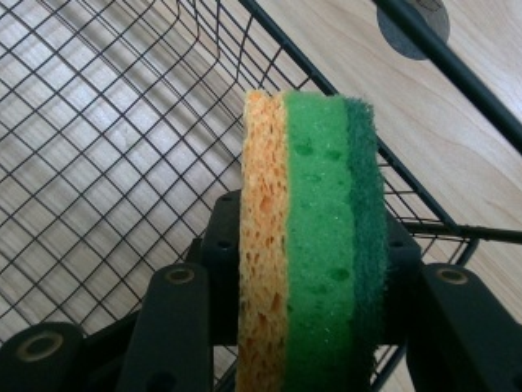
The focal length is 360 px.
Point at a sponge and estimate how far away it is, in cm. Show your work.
Pixel: (312, 222)
Edge pixels: (240, 240), (385, 243)
Apparent size = √((385 - 240)² + (243 - 240)²) = 145 px
True size ≈ 2.8 cm
Distance = focal length · true size / apparent size = 360 · 2.8 / 145 = 7.0 cm
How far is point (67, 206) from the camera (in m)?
0.155
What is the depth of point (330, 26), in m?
0.194
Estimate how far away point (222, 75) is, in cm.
17.6
